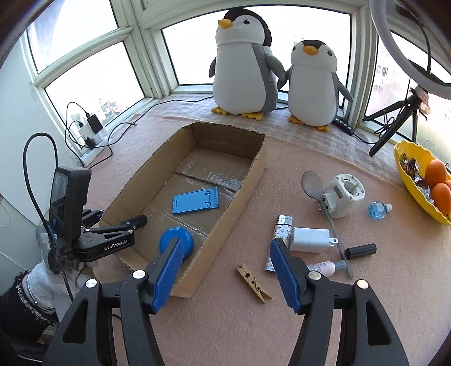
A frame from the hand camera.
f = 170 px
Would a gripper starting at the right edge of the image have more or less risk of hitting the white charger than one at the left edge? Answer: More
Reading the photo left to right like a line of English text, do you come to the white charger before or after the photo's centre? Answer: After
